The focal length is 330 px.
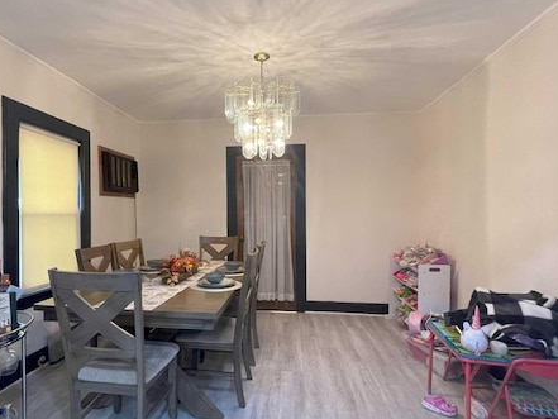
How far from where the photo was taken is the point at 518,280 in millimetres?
2312

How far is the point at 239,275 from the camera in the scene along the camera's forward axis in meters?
2.62

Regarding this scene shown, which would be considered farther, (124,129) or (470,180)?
(124,129)

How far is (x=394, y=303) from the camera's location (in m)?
4.01

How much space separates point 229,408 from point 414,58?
284 cm

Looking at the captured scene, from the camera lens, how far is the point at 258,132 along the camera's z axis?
252 centimetres

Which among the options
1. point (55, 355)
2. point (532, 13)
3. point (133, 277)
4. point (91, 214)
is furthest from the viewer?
point (91, 214)

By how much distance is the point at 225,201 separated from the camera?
13.7 ft

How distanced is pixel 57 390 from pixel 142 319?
1388 millimetres

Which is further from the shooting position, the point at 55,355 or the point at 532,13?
the point at 55,355

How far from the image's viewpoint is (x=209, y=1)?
5.94 feet

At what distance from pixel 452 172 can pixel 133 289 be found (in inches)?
119

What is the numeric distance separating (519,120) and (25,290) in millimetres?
3707

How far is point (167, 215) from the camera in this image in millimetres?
4206

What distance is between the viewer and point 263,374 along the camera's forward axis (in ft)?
8.10

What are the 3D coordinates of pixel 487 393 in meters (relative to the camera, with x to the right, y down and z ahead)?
(1.41, 1.26, 2.35)

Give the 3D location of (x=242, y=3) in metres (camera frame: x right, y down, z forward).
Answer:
(-0.22, -1.15, 1.84)

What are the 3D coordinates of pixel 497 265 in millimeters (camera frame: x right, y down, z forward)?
(1581, 413, 2539)

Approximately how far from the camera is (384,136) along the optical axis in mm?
4113

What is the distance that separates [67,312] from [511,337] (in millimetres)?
2333

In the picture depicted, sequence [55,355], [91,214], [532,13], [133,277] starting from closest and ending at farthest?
[133,277]
[532,13]
[55,355]
[91,214]

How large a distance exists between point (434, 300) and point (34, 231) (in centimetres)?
352

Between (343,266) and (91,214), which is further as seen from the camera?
(343,266)
